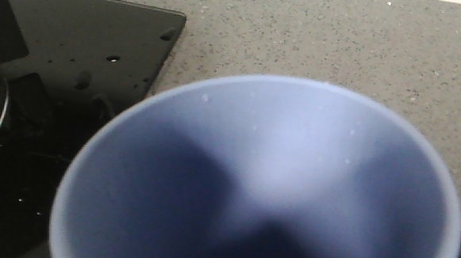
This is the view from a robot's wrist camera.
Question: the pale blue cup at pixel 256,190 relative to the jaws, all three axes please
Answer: 0.1 cm to the left / 0.8 cm up / 0.1 cm forward

